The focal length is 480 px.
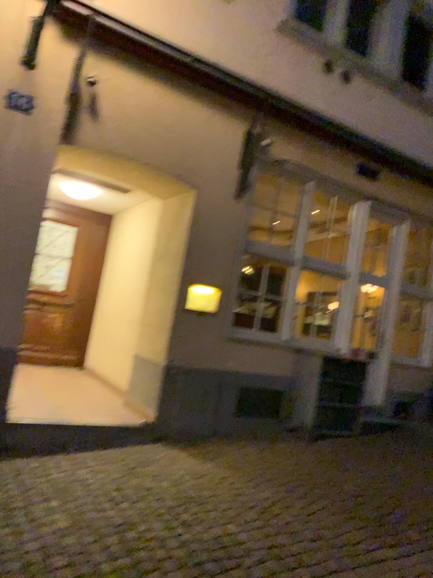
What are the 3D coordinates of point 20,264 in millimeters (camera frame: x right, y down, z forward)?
(-1640, -156, 4031)

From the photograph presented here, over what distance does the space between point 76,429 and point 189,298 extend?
1.61m

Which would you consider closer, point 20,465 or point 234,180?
point 20,465

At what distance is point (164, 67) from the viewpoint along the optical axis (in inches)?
181

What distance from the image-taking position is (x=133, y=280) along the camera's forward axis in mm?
4910

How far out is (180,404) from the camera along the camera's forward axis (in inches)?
190

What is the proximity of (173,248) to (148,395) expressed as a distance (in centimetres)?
148

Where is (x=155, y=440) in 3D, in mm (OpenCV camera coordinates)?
(-575, 1507, 4598)

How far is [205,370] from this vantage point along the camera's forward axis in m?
4.89

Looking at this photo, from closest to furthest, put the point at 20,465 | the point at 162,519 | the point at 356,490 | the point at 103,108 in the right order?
1. the point at 162,519
2. the point at 20,465
3. the point at 356,490
4. the point at 103,108

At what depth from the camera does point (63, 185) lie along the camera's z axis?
192 inches

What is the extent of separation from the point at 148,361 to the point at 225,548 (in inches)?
94.5

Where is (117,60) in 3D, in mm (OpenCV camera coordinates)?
(-912, -2052, 4449)

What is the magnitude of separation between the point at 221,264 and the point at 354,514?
2596 millimetres

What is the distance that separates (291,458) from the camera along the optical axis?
170 inches

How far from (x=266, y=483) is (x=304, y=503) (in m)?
0.39

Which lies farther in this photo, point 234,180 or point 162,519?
point 234,180

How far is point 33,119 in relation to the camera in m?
4.09

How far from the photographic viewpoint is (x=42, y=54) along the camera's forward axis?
13.4 ft

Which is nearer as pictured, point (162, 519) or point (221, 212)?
point (162, 519)

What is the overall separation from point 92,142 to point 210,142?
1183mm

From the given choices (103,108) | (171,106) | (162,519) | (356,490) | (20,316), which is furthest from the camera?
(171,106)

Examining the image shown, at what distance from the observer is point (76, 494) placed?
316 cm
